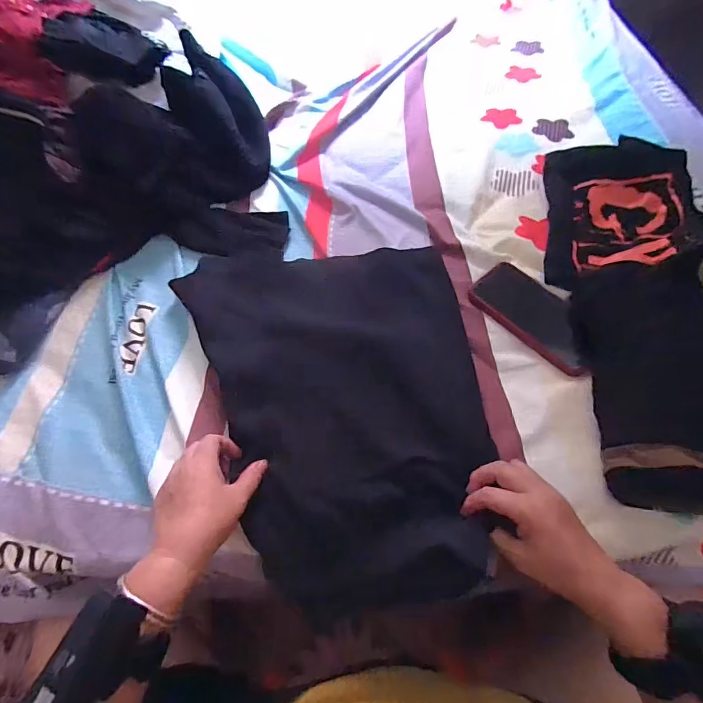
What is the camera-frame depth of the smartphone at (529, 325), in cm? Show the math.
Opposite edges: (471, 286), (587, 373)
True size across the line of sight ~ 17.4 cm
Size in pixels = sqrt((587 - 471)**2 + (373 - 286)**2) = 145 px
Focal length ~ 410 px
Depth = focal length * true size / size in pixels = 410 * 17.4 / 145 = 49.2 cm
